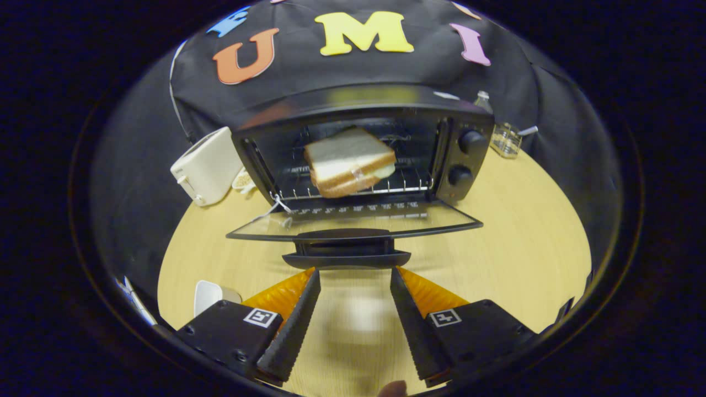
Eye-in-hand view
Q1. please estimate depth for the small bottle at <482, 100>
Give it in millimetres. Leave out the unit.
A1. 276

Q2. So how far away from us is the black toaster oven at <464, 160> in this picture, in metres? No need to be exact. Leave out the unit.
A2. 0.20

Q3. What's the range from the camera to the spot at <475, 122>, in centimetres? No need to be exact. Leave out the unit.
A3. 15

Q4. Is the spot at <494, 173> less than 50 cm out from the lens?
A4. yes

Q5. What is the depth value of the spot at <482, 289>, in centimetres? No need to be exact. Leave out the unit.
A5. 17

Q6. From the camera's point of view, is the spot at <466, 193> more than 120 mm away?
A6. yes

